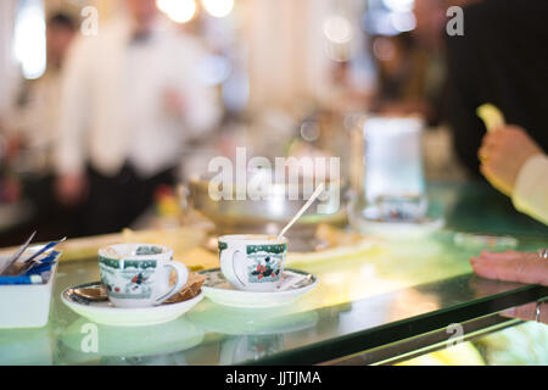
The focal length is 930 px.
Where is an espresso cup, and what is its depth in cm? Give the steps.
Location: (139, 274)
Edges: (99, 269), (186, 279)
Apparent size = sqrt((186 - 99)^2 + (279 - 269)^2) = 88 px
Real size: about 8.1 cm
Distance = focal length * real size / apparent size = 930 * 8.1 / 88 = 85.6 cm
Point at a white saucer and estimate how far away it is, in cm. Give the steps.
Location: (127, 313)
Edges: (63, 302), (195, 305)
Apparent size = sqrt((195 - 63)^2 + (305 - 302)^2) = 132 px
Real size: about 11.9 cm
Distance = focal length * real size / apparent size = 930 * 11.9 / 132 = 83.8 cm
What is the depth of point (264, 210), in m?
1.117
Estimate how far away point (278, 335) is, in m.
0.842
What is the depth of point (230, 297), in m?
0.900
